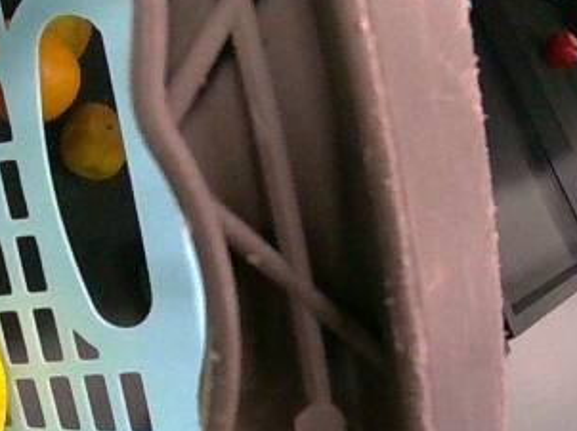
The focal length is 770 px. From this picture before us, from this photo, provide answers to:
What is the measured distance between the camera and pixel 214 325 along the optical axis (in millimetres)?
67

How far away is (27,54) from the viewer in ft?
0.859

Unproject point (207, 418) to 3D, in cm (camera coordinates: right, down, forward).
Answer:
(-0.7, 1.9, 6.8)

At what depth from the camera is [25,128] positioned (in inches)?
10.50

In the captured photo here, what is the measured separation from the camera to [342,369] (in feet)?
0.224

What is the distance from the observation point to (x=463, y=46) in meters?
0.073

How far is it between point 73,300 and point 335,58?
0.230 metres

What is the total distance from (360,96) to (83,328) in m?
0.233

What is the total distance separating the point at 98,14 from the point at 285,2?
0.659 feet

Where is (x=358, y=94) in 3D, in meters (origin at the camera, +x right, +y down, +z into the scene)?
(0.006, -0.010, 0.063)

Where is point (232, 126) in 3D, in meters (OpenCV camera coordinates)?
(-0.005, -0.008, 0.068)

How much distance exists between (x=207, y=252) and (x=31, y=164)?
0.724 ft

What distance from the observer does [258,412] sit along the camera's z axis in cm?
6.9

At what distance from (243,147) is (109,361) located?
0.737 ft

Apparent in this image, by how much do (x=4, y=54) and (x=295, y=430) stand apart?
231 millimetres

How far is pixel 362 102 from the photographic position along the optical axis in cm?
6.3

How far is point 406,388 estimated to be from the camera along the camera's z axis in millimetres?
64

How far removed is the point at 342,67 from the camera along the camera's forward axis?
0.064 metres
